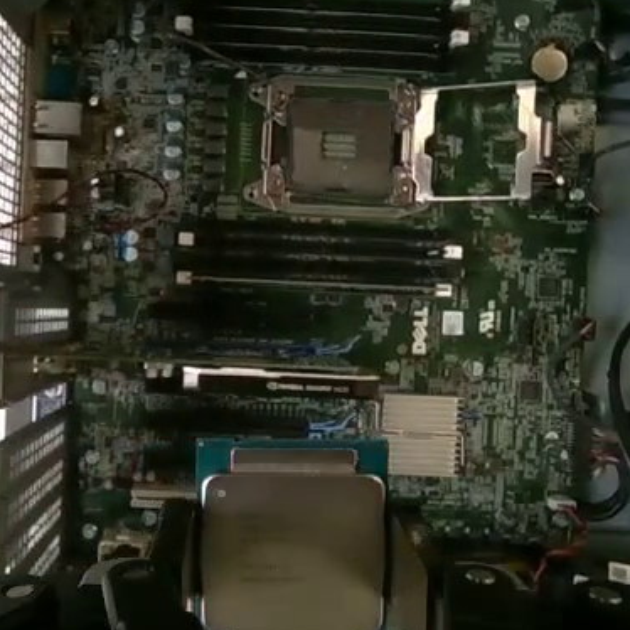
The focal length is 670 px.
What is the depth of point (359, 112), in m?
0.37
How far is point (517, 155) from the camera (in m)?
0.34
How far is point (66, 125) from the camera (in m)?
0.34
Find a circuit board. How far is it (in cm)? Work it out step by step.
Pixel: (472, 339)
Endpoints: (74, 276), (584, 264)
Size in pixels = √((584 - 74)² + (276 - 264)²) = 510 px
True size ≈ 28.7 cm
Distance = focal length · true size / size in pixels = 670 · 28.7 / 510 = 37.7 cm
